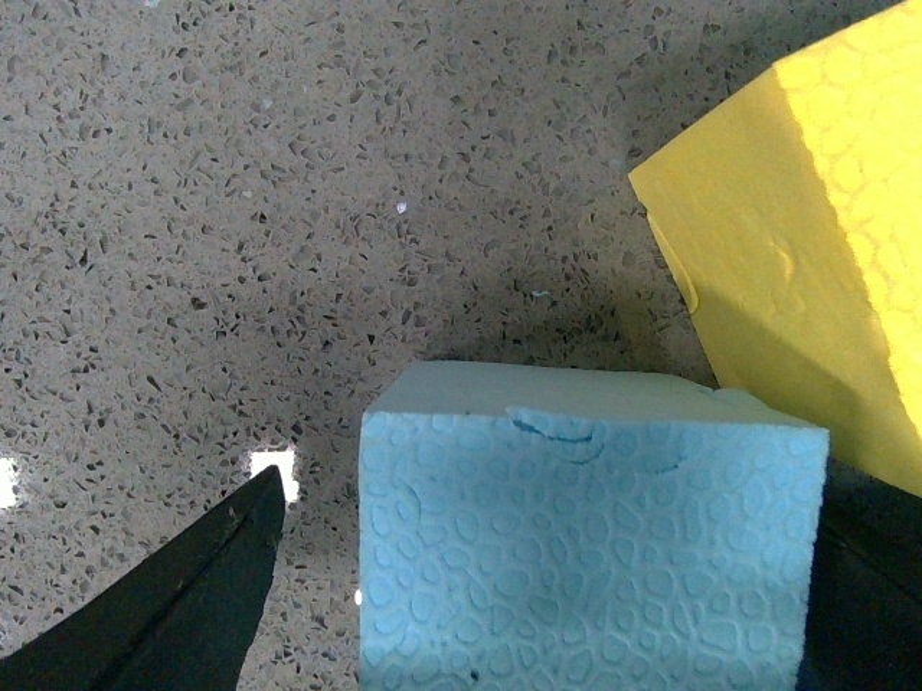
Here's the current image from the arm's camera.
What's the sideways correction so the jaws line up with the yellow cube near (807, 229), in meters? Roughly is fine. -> right by 0.04 m
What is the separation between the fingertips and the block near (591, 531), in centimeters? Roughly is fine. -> 3 cm
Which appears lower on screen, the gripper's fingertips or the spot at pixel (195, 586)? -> the spot at pixel (195, 586)
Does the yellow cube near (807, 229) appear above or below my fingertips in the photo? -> above
